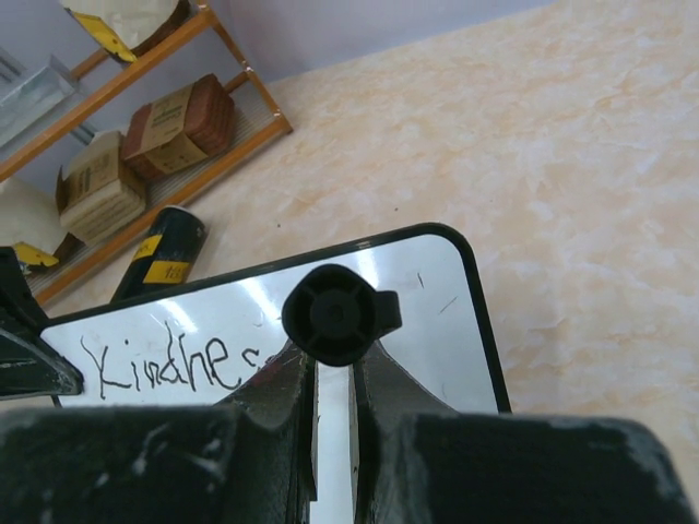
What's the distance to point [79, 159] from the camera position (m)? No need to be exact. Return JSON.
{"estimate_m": 0.62}
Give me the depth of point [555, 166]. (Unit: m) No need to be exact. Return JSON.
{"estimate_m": 0.37}
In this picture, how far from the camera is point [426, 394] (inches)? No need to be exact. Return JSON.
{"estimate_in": 3}
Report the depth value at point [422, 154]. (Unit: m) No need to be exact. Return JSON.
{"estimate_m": 0.45}
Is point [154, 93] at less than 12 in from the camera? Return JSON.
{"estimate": false}
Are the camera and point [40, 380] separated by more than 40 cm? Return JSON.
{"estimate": false}
